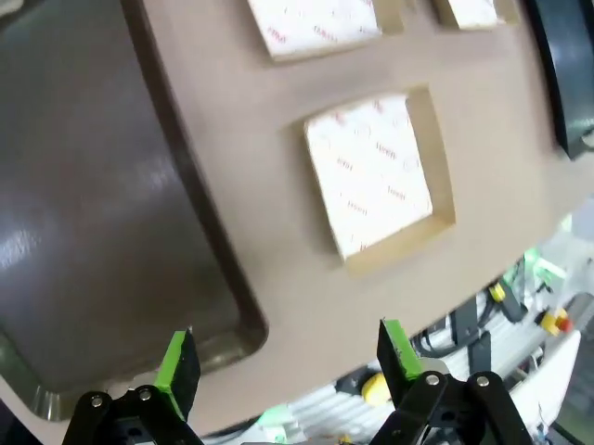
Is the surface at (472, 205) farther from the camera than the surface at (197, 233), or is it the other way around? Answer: the surface at (472, 205)
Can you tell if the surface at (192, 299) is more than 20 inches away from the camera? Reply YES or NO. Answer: NO
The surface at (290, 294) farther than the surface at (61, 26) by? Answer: 4.9 inches
